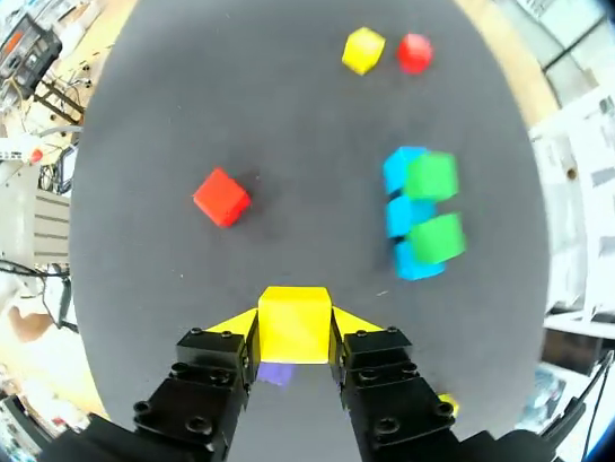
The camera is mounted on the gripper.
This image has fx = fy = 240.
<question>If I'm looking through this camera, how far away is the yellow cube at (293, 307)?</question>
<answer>3.7 inches</answer>
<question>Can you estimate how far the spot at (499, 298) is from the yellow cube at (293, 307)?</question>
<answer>10.5 inches</answer>
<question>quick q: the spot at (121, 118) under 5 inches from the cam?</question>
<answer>No</answer>
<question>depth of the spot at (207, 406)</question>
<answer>1.9 inches</answer>
